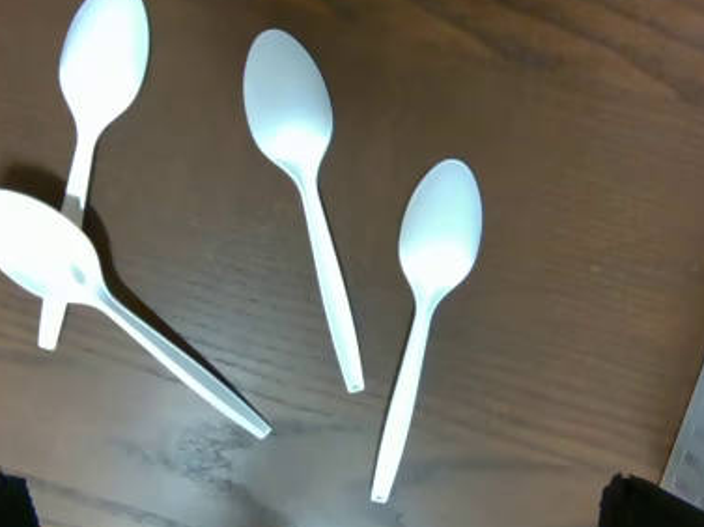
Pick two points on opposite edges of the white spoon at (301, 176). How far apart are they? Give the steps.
True size ≈ 15.2 cm
Edge pixels: (272, 31), (338, 361)
Apparent size = √((338 - 272)² + (361 - 31)²) = 337 px
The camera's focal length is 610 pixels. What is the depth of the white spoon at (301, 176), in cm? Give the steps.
Distance from the camera = focal length · true size / apparent size = 610 · 15.2 / 337 = 27.5 cm
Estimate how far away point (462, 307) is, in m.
0.288
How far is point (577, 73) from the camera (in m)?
0.271
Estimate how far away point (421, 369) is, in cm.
29.3
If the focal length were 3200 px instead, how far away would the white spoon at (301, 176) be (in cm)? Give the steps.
Distance from the camera = focal length · true size / apparent size = 3200 · 15.2 / 337 = 144.3 cm
